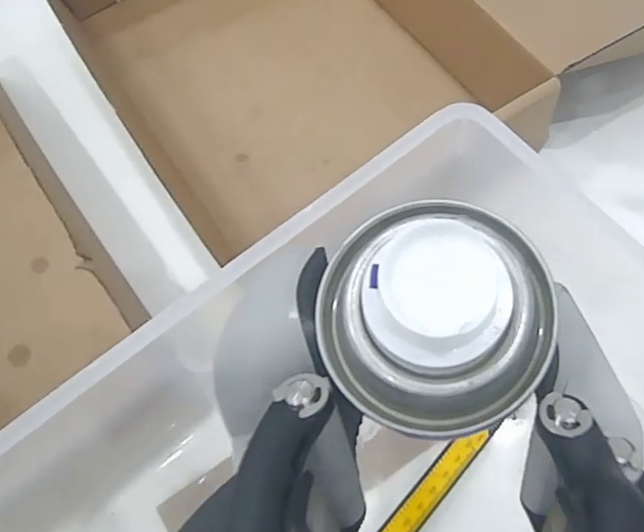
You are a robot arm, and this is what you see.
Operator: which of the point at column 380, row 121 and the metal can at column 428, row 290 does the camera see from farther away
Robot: the point at column 380, row 121
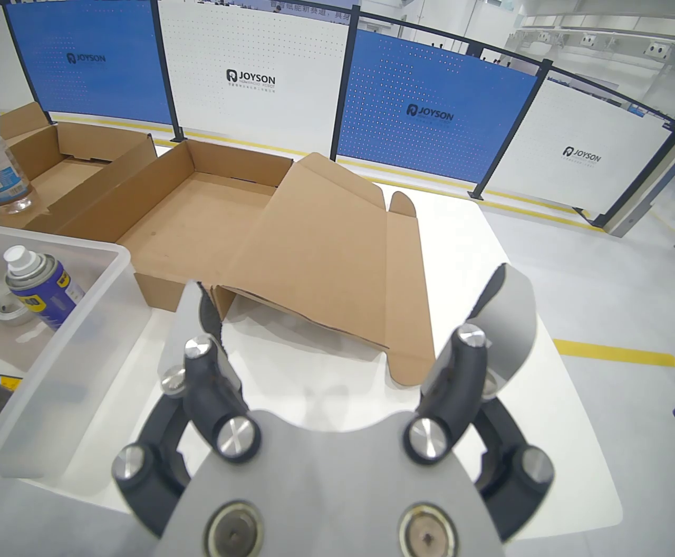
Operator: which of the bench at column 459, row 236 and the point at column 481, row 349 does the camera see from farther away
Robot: the bench at column 459, row 236
